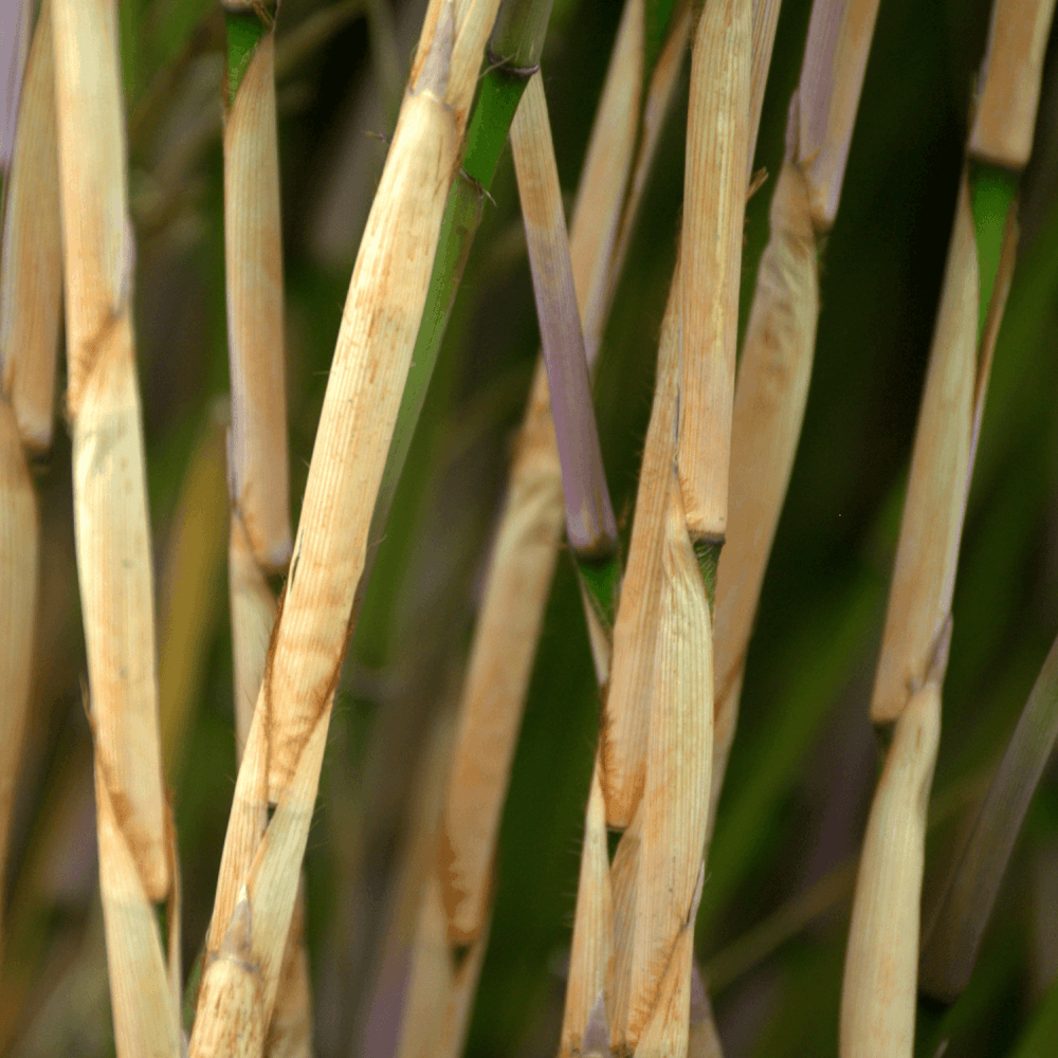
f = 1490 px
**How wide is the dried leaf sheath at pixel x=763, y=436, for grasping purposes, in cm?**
About 1.0 centimetres across.

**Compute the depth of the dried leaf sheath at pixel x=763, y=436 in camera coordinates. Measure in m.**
The camera is 0.236 metres from the dried leaf sheath at pixel x=763, y=436.

